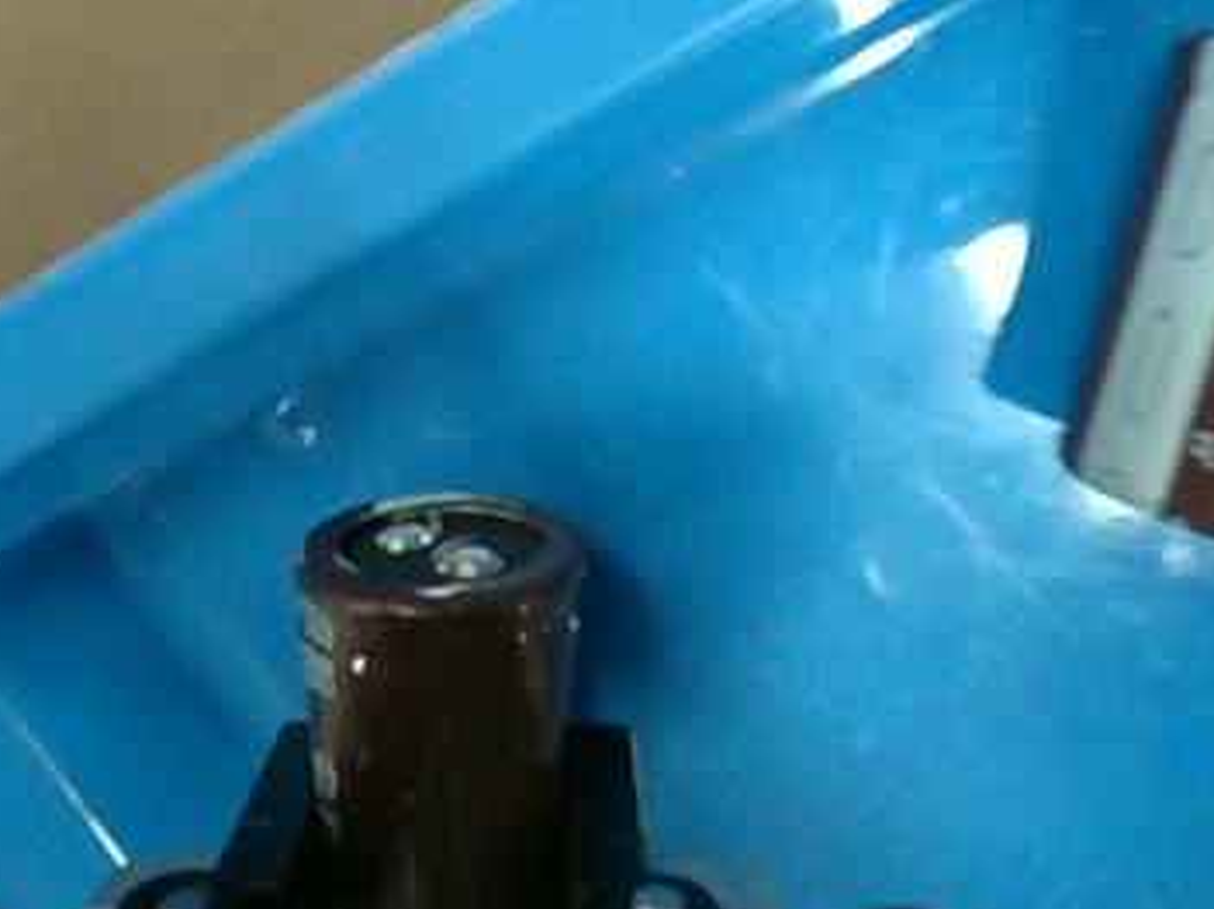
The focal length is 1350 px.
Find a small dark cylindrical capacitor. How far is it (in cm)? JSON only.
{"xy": [437, 596], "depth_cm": 12.8}
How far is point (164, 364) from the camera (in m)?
0.127
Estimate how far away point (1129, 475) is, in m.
0.130
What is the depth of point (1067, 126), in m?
0.144
